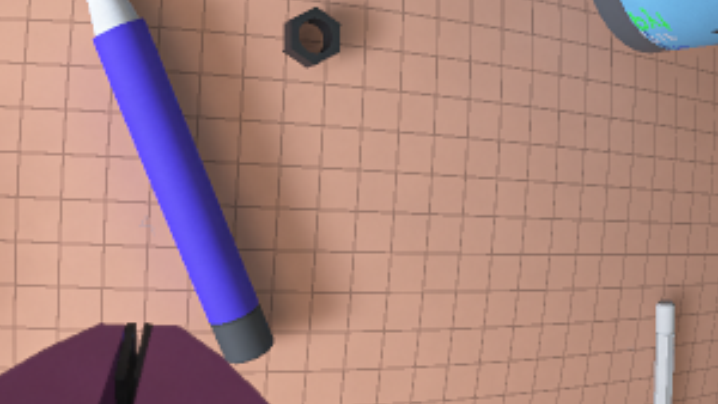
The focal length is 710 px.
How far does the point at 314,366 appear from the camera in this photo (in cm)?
22.9

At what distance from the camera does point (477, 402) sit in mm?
255

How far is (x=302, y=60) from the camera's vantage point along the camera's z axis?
0.21 meters

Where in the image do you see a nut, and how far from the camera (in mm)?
(326, 29), 217 mm

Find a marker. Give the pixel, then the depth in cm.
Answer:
[171, 161], 19.1 cm

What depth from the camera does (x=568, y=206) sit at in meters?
0.26
